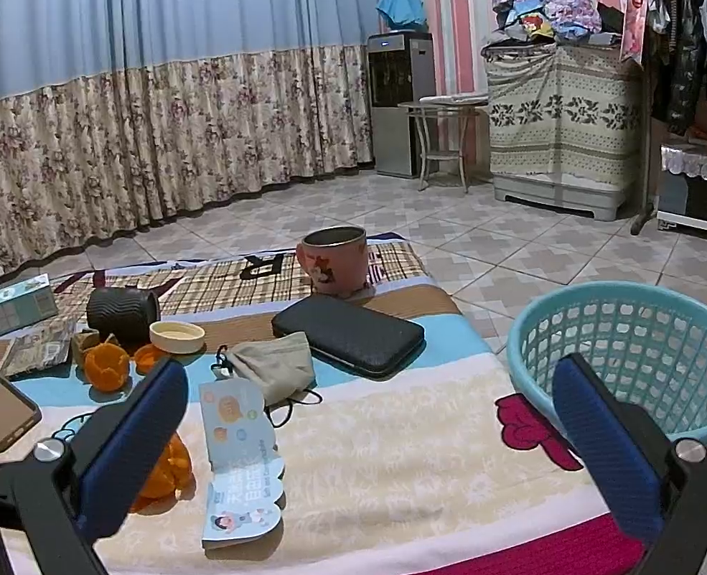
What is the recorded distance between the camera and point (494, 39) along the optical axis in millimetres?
1967

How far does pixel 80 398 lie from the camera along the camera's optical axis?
378 mm

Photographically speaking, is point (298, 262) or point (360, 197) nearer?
point (298, 262)

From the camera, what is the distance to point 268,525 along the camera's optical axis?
24.2 centimetres

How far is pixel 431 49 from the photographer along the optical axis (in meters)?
2.753

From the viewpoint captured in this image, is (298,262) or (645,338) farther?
(298,262)

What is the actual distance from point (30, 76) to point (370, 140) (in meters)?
2.431

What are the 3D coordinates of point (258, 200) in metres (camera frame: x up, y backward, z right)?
(0.556, -2.802, -0.620)

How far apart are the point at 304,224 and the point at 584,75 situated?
1608 mm

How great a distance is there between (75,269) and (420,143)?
91.14 inches

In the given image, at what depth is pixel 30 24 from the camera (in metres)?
1.561

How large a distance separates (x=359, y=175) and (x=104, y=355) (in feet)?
9.627

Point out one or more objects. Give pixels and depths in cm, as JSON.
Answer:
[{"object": "teal basket", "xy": [633, 360], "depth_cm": 45.4}]

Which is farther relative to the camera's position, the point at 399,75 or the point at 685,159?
the point at 399,75

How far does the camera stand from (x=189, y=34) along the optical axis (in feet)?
7.237

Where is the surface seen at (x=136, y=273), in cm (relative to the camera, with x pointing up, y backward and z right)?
(1.4, -65.5, -34.9)

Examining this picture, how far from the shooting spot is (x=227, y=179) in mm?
2721

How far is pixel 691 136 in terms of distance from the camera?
1678 millimetres
